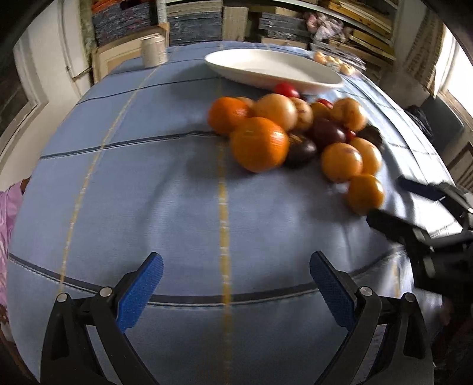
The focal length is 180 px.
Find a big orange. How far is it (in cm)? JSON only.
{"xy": [258, 143], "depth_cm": 13.4}
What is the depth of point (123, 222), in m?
0.132
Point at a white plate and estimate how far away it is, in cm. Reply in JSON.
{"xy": [263, 68], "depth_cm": 29.9}
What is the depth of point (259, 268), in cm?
12.1
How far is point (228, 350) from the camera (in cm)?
8.9
